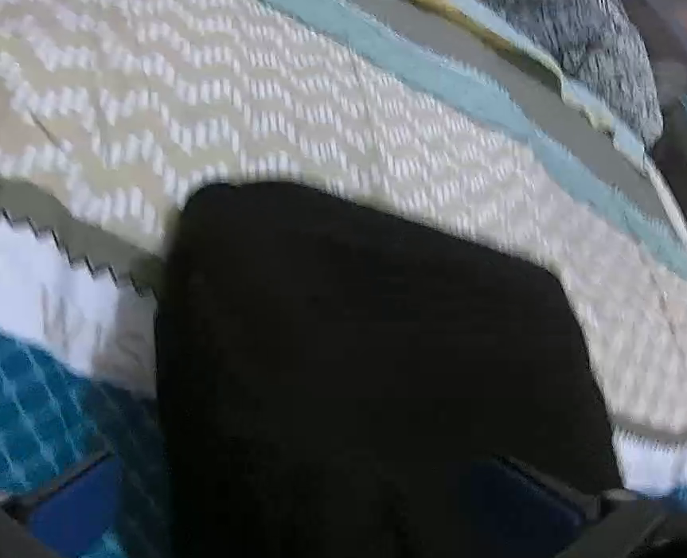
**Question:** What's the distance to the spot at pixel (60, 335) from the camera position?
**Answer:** 17.9 cm

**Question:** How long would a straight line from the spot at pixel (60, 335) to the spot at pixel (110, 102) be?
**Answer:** 12.4 cm

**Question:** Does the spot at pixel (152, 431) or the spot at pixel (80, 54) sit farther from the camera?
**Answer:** the spot at pixel (80, 54)

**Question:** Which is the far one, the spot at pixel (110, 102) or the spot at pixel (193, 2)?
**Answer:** the spot at pixel (193, 2)

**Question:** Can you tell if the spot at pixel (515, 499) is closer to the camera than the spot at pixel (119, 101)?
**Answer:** yep

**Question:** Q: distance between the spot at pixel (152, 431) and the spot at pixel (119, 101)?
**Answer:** 15.7 cm

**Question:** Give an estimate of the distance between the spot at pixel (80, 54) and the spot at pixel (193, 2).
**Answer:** 11.8 cm

